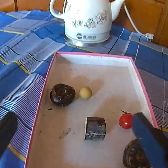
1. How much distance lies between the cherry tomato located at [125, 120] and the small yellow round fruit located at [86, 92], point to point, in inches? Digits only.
3.3
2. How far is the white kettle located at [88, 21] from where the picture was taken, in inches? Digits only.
14.3
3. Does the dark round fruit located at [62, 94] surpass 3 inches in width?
no
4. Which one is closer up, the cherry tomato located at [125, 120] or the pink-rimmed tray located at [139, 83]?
cherry tomato
